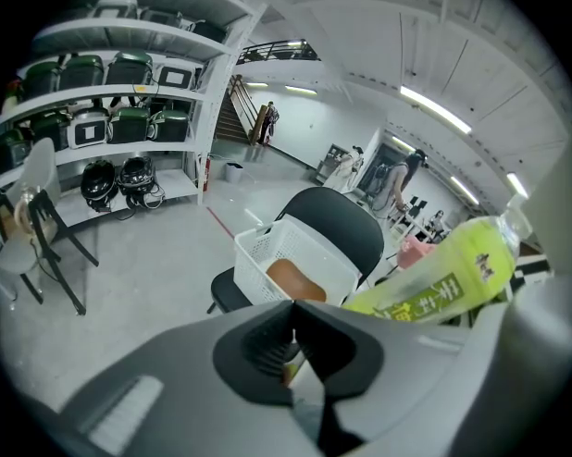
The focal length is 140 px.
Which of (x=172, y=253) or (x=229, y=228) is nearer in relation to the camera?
(x=172, y=253)

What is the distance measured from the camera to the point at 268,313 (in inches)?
3.02

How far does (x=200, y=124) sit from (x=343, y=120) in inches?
155.88

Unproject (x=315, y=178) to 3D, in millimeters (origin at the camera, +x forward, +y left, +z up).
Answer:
(4092, -889, 1559)

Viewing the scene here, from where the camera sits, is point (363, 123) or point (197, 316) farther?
point (363, 123)

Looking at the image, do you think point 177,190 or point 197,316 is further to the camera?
point 177,190

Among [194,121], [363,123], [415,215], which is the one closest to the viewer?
[194,121]

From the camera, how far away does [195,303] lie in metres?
0.677

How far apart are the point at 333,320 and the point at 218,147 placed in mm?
3659

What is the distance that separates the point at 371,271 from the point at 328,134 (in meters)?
4.513

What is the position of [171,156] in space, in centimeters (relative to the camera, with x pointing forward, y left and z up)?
(129.6, 136.4, 85.6)

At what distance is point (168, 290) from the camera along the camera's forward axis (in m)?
0.656

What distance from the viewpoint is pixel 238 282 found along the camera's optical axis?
0.445 meters

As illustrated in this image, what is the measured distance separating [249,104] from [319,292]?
556.0cm

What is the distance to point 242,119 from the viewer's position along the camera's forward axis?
3884 mm

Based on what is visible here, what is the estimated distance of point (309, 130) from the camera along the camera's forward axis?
12.934 feet

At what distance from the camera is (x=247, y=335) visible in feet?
0.206

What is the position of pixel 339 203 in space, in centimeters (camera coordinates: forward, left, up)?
(53.1, -21.3, 9.9)

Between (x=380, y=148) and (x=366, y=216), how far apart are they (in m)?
6.458

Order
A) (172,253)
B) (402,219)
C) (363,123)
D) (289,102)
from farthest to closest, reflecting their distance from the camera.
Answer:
(289,102), (402,219), (363,123), (172,253)

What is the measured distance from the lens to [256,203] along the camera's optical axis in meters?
1.816

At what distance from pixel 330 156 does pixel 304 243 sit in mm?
4045

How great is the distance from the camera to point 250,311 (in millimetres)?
78
